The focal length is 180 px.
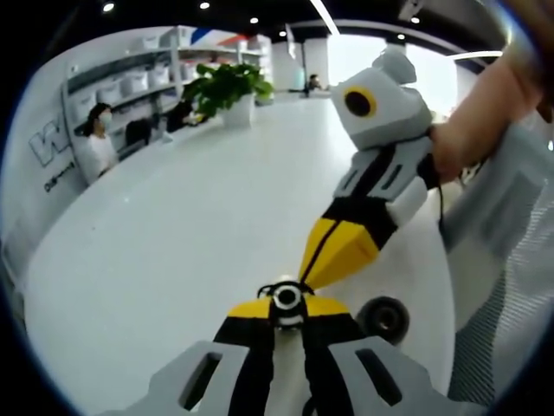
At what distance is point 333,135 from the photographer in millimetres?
476

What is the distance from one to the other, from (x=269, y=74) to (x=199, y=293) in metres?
4.866

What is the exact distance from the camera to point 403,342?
9.4 cm

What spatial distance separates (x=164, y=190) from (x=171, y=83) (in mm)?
2187

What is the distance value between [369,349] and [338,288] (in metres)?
0.097

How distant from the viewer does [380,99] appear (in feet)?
0.327

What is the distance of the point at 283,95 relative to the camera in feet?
5.546

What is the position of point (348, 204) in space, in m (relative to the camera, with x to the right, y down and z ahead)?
(0.046, -0.006, 0.125)

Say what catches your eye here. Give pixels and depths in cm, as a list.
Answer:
- small metal wheel [287,297]: 12.5 cm

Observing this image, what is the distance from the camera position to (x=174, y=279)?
6.28 inches

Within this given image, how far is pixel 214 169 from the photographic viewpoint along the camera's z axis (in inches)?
14.14

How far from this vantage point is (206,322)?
12.5 cm

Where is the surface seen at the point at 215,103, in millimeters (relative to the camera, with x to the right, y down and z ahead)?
(-256, -418, 581)

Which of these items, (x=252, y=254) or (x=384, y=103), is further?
(x=252, y=254)

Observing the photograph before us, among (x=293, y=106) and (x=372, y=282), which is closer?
(x=372, y=282)

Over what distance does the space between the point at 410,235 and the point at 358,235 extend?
139 millimetres

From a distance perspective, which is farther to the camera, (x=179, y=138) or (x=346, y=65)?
(x=346, y=65)

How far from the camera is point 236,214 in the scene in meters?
0.235
